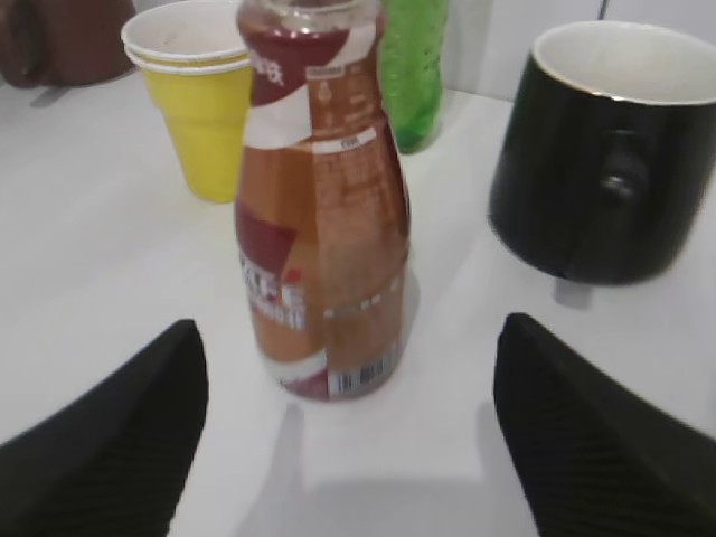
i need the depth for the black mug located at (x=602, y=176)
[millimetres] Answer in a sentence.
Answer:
Its depth is about 196 mm.
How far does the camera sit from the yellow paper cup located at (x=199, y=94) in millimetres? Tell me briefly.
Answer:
245 mm or so.
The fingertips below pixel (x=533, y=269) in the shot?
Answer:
Yes.
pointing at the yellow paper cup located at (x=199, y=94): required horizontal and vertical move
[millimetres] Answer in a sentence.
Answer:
I'd say 66 mm left and 34 mm up.
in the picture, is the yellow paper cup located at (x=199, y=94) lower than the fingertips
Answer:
No.
